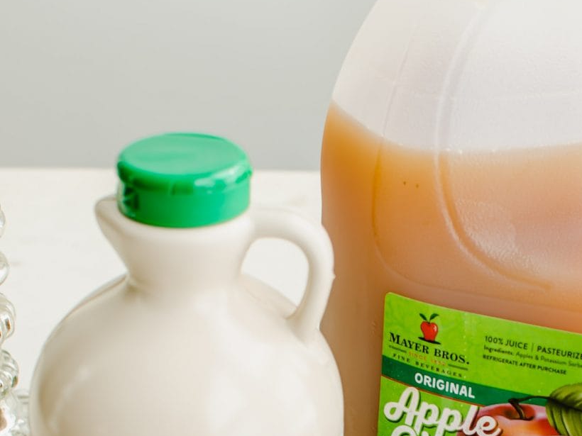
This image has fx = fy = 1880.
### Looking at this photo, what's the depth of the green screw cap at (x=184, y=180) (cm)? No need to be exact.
Depth: 63 cm.

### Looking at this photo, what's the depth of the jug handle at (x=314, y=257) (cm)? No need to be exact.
Depth: 68 cm.

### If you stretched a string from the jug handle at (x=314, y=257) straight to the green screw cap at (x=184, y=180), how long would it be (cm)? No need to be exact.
I'd say 7 cm.

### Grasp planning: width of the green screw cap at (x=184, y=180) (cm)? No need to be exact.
Best guess: 4 cm.

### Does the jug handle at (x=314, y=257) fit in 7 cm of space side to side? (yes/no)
yes

